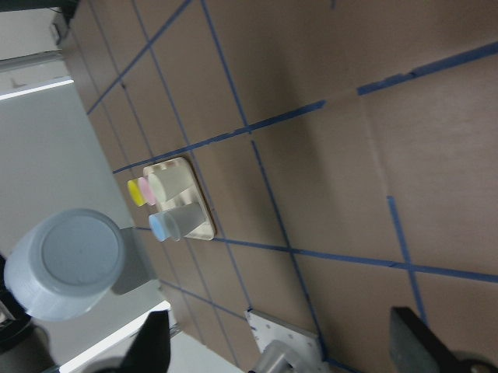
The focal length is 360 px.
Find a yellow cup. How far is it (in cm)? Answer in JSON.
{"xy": [134, 189], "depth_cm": 100.5}
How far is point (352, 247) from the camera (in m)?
0.544
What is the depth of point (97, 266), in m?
0.335
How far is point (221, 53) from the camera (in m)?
0.599
